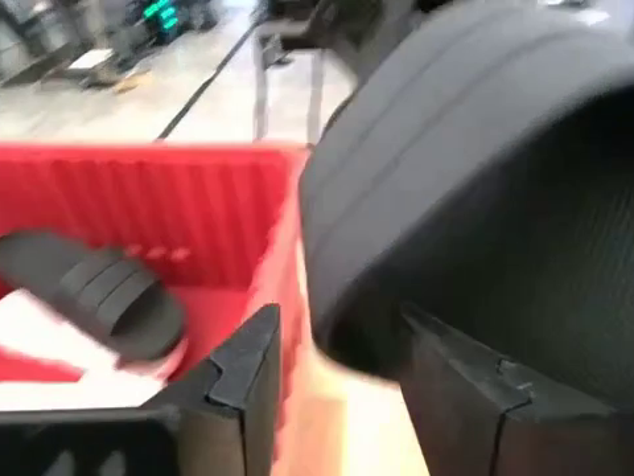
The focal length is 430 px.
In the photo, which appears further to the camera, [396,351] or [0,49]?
[0,49]

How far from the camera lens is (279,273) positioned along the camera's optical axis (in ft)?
0.952

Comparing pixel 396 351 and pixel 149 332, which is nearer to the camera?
pixel 396 351

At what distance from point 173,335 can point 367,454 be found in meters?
0.219

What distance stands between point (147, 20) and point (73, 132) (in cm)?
198.2

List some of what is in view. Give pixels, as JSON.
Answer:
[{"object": "slide", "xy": [506, 198]}]

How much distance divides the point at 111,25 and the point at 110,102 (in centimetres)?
111.3

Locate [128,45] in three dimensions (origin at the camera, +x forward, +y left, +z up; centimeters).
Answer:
(417.0, 187.7, 191.6)

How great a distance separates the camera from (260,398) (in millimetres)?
73

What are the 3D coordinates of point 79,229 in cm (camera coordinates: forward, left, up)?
(50.8, 29.0, 1.1)

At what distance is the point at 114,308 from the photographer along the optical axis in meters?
0.406

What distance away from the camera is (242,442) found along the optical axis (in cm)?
6.0

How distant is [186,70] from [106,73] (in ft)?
2.429

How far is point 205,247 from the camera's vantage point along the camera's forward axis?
1.663 feet

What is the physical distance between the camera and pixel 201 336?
493 mm

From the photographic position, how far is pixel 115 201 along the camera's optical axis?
47.7 cm

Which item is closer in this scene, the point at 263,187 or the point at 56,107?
the point at 263,187

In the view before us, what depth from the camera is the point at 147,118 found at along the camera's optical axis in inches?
124.05
